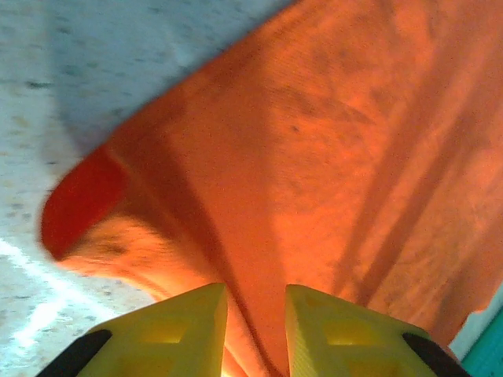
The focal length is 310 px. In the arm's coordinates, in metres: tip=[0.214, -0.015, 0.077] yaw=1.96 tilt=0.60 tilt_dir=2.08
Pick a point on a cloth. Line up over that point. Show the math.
Cloth: at (330, 141)
Spot straight below the gripper: (176, 214)
Error right in the image ≈ 0.099 m
Error up in the image ≈ 0.021 m
Image right, in the arm's axes = (cos(yaw), sin(yaw)) = (cos(1.96), sin(1.96)) = (-0.379, 0.925)
Image up, in the arm's axes = (-sin(yaw), cos(yaw)) = (-0.925, -0.379)
Move = error right · image right + error up · image up = 0.099 · (-0.379, 0.925) + 0.021 · (-0.925, -0.379) = (-0.057, 0.084) m
Goal = tip + move = (0.214, -0.015) + (-0.057, 0.084) = (0.157, 0.069) m
Length of the move = √((-0.057)² + 0.084²) = 0.102 m
Lined up to begin with (within 0.02 m)? 0.102 ≥ 0.02, so no
